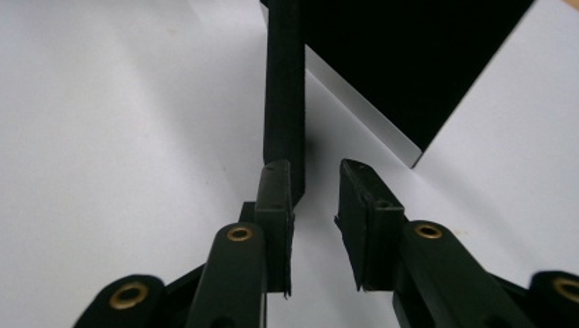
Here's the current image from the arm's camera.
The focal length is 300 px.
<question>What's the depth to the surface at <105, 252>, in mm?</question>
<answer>That's 155 millimeters.</answer>
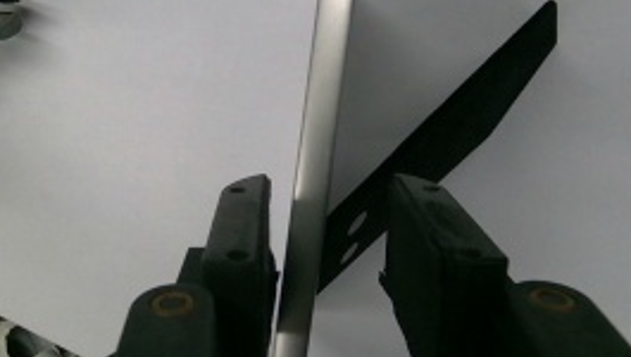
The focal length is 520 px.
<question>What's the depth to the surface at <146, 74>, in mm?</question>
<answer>That's 268 millimeters.</answer>
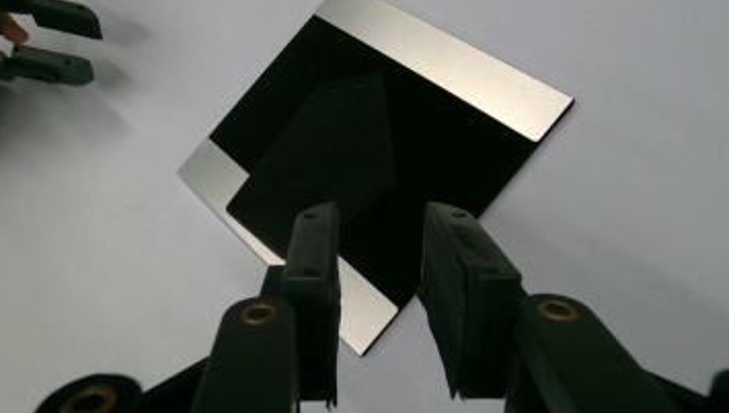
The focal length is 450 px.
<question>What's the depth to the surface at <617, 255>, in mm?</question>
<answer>That's 197 millimeters.</answer>
